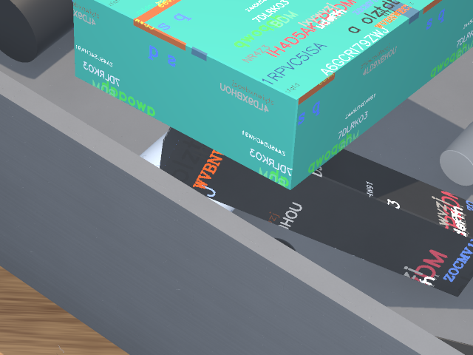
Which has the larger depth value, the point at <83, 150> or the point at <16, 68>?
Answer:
point at <16, 68>
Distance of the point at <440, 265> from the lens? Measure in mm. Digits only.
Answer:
885
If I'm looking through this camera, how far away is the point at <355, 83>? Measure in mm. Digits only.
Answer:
796
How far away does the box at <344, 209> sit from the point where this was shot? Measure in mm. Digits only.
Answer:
864
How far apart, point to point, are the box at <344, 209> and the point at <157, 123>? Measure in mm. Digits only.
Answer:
195
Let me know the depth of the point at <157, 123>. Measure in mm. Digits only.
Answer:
1007
